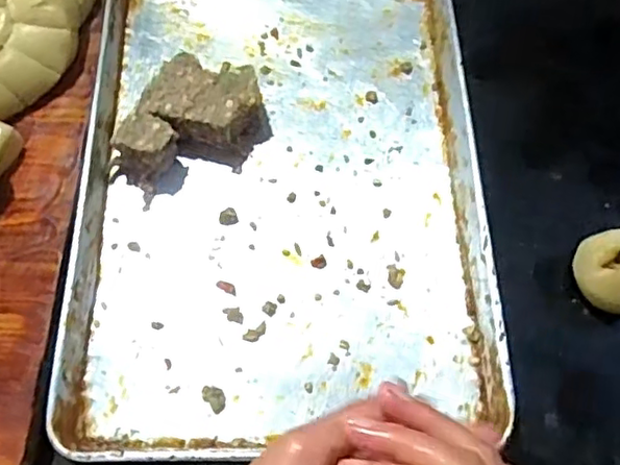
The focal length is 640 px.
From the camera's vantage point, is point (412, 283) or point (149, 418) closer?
point (149, 418)

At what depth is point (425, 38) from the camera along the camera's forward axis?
2.532 ft

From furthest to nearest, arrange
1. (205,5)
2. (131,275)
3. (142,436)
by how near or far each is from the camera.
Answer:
(205,5) → (131,275) → (142,436)

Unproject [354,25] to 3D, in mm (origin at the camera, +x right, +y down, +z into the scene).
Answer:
(55, -254, 780)

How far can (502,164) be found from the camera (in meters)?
0.690

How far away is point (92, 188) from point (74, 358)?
17.2 cm

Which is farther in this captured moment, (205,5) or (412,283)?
(205,5)

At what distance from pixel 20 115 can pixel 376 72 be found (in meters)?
0.407

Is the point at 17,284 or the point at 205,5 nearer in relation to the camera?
the point at 17,284

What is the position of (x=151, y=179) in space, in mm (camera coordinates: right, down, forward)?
(-172, -57, 683)

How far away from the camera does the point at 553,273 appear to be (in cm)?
65.7

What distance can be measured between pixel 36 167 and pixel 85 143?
0.061 meters

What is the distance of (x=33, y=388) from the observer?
57.8cm

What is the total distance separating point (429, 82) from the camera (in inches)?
29.52

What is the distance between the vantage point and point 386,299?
644mm

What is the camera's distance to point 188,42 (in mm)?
770

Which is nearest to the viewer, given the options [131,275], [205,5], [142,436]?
[142,436]

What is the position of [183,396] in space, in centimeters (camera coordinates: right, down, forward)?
(-11.8, 15.3, 59.7)

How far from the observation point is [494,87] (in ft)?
2.394

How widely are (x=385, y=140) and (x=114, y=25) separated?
0.342 m

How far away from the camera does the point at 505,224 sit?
0.658m

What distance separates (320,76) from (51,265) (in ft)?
1.206

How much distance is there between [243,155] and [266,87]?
9.7 cm
